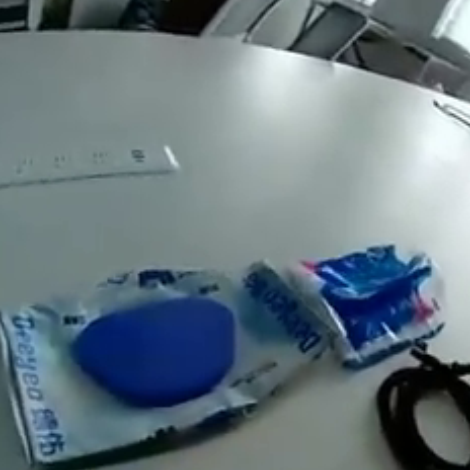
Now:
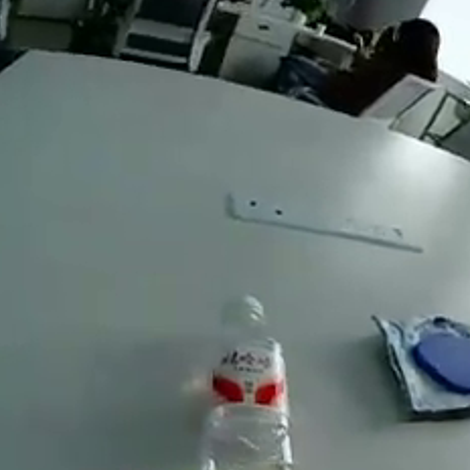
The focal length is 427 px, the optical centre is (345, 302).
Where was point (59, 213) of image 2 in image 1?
out of view
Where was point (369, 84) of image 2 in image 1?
out of view
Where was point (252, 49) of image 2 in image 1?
out of view
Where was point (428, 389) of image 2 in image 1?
[84, 411]
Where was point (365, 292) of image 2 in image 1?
[35, 258]
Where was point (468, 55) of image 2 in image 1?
out of view
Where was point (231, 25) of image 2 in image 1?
out of view
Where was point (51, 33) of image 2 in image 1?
out of view
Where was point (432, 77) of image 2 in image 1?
out of view
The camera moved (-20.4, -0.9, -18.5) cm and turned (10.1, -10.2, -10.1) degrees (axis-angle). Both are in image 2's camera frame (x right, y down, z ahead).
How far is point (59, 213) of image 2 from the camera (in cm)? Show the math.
Match in image 1: out of view, so can't triangulate
Estimated depth ≈ 35.8 cm
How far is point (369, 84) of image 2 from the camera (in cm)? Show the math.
Match in image 1: out of view, so can't triangulate
Estimated depth ≈ 172.1 cm
